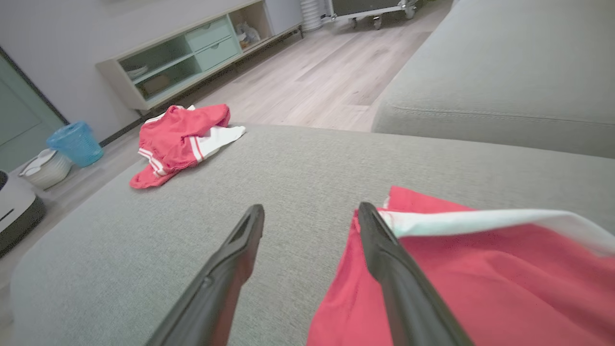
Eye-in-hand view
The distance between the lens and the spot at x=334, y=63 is 180.7cm.
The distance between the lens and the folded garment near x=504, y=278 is 12.0cm.
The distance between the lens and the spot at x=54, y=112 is 153.1cm.
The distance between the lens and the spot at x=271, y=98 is 163.0cm.
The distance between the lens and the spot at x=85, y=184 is 141.6cm.
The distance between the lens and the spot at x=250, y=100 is 169.9cm.
